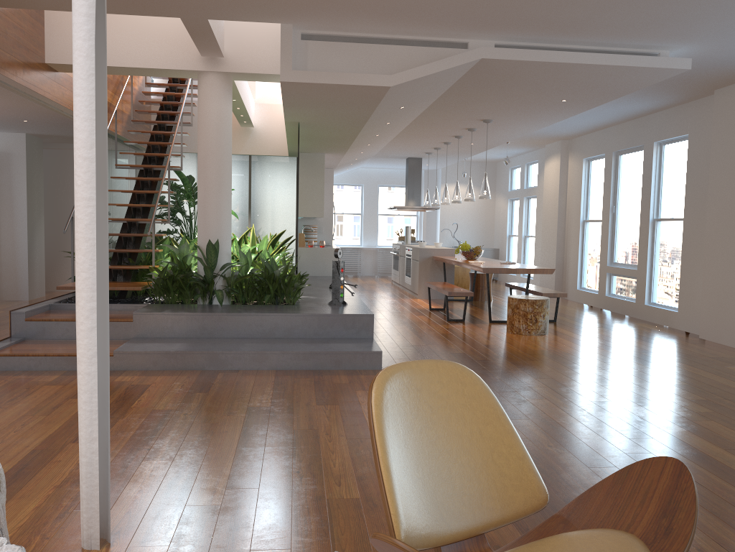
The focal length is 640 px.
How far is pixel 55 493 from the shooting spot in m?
2.68

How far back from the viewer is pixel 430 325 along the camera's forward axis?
297 inches

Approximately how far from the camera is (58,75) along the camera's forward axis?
20.2 feet

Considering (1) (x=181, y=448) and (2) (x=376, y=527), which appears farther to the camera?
(1) (x=181, y=448)

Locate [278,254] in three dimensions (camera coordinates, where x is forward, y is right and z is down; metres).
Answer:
(6.95, -0.97, -0.23)

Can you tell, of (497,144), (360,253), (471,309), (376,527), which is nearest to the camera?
(376,527)

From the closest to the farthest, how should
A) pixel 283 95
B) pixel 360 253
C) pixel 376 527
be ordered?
pixel 376 527 → pixel 283 95 → pixel 360 253

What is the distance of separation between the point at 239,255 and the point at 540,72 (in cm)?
330

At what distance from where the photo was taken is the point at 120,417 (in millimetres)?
3746

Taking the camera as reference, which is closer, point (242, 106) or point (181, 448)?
point (181, 448)

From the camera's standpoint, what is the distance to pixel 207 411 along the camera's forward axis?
3.90 meters

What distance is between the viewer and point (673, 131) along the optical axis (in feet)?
25.8

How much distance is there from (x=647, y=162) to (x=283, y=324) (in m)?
5.58

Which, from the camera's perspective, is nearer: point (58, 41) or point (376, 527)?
point (376, 527)

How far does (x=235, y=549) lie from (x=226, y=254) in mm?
4228

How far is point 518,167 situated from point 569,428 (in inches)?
412

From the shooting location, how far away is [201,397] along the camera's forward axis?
4203 mm

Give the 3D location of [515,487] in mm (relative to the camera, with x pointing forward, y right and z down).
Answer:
(1866, 435, 620)

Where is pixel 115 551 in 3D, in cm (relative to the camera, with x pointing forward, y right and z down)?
(222, -88, 96)

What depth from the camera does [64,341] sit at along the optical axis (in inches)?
212

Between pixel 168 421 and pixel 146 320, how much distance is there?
6.61 ft

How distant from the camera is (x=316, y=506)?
2.61m

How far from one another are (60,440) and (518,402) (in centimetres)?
278
